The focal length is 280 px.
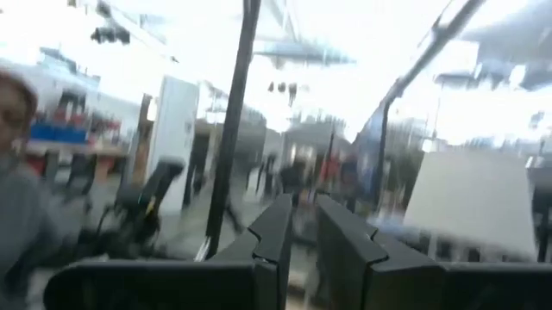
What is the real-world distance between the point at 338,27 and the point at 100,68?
3.458m

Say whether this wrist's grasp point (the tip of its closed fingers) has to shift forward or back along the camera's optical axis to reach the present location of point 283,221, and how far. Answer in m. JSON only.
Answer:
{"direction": "back", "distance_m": 0.029}

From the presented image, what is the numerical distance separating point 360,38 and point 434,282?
4.008 m

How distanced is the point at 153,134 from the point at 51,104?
132.2 cm

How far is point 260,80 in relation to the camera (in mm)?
4267

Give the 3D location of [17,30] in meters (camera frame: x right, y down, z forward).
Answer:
(-3.264, -1.591, 3.504)

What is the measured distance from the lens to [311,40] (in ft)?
12.704

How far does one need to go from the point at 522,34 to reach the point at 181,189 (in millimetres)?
5008

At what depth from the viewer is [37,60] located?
142.92 inches

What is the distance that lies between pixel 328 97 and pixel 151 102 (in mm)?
2680

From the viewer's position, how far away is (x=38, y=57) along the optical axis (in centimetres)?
365.1

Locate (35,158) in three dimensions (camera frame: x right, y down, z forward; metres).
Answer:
(-2.476, 0.021, 2.846)

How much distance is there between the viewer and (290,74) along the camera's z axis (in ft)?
13.729

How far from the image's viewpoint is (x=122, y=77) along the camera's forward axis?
430.1cm

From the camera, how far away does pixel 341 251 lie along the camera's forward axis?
0.076 metres

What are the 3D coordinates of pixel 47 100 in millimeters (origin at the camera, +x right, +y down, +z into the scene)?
(-3038, -748, 3662)

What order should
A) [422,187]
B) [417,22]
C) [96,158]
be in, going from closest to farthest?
[422,187], [417,22], [96,158]

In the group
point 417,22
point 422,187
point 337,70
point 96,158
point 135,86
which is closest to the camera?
point 422,187

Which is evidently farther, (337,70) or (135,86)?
(135,86)

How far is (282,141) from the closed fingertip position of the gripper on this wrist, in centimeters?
412.4

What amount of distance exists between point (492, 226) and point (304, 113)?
3695mm

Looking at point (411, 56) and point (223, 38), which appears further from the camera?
point (223, 38)

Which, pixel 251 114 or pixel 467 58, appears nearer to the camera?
pixel 467 58

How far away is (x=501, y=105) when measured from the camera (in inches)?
125.90

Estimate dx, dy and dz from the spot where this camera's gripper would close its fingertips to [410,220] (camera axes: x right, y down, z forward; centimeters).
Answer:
(32.5, 14.2, 58.9)

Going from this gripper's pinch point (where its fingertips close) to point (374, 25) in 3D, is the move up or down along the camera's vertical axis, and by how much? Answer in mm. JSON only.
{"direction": "up", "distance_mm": 1618}

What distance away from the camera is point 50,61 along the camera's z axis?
3.727 metres
